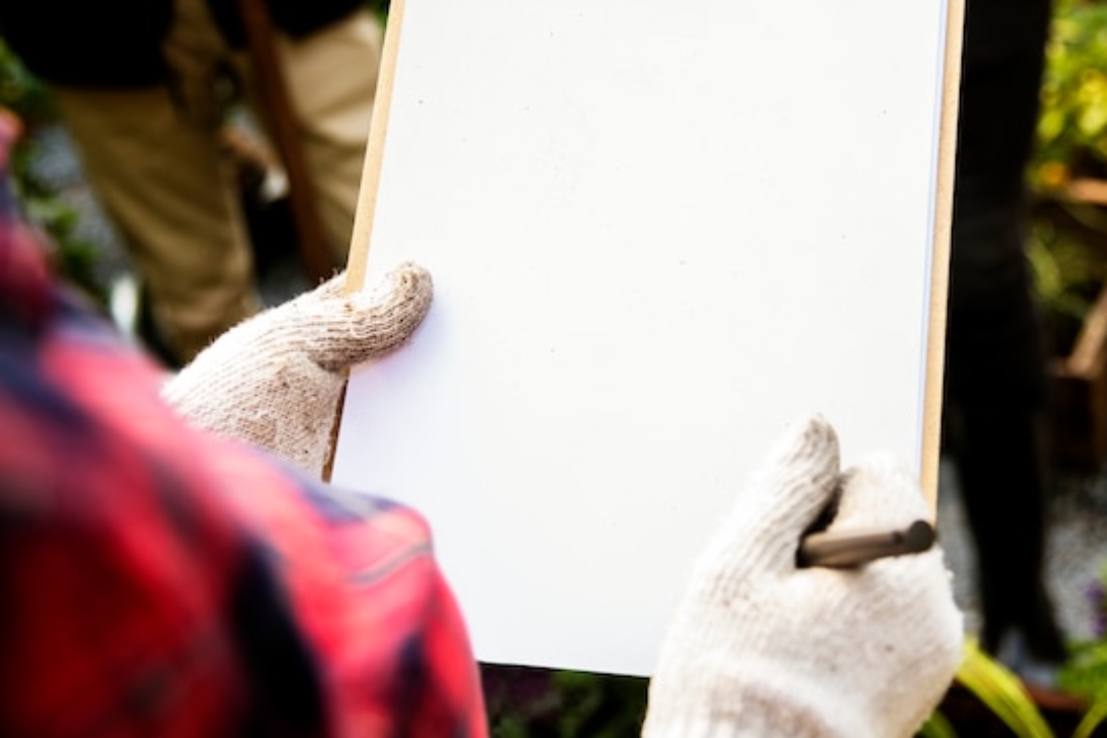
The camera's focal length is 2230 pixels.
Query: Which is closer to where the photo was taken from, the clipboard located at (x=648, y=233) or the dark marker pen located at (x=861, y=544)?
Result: dark marker pen
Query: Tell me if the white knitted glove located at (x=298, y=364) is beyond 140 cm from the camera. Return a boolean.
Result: false
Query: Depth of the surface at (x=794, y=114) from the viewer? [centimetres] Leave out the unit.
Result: 90.0
